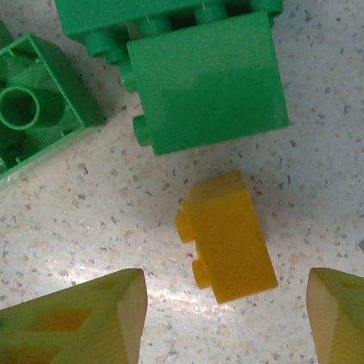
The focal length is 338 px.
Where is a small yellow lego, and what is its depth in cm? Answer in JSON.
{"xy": [229, 239], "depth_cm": 9.6}
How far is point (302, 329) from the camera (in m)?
0.135
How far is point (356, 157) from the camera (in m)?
0.126
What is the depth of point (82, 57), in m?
0.119
